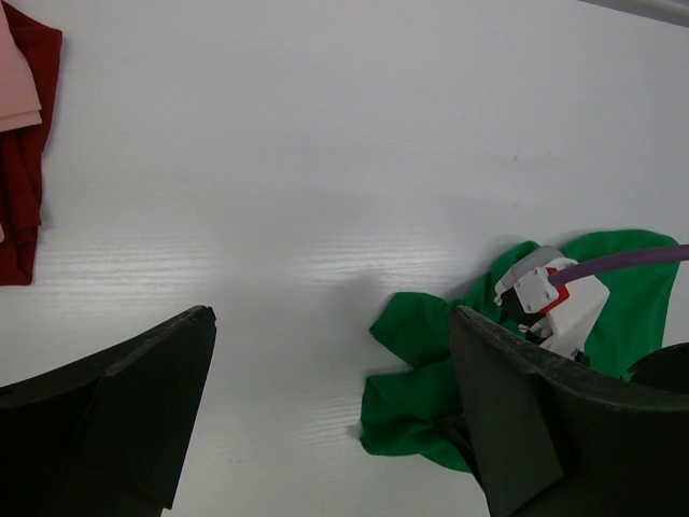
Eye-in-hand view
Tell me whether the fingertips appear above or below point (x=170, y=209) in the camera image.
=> Below
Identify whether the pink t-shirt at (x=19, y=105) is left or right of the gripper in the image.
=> Left
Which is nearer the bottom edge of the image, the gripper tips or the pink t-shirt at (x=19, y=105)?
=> The gripper tips
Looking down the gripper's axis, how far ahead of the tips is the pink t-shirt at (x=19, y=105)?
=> 17.2 centimeters
